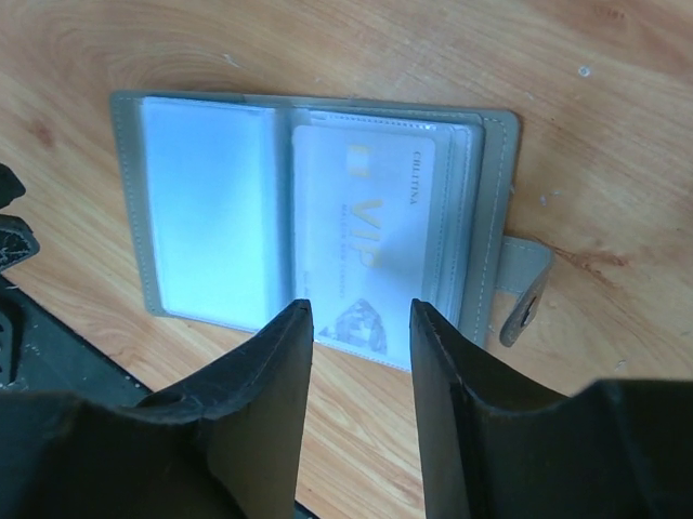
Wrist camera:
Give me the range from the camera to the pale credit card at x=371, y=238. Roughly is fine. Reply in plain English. I'd say 17 centimeters.
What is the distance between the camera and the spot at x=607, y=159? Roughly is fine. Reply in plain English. 14 centimeters.
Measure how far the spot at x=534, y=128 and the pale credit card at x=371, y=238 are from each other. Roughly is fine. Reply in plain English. About 7 centimeters, straight-line.
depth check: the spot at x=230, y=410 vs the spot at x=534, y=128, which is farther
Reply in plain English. It's the spot at x=534, y=128.
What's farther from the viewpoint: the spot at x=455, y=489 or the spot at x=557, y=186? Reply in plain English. The spot at x=557, y=186 lies farther out.
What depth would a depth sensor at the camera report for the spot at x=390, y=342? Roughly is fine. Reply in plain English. The camera is 18 centimeters from the spot at x=390, y=342.
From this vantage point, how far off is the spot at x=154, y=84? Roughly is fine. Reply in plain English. Close to 20 centimeters.
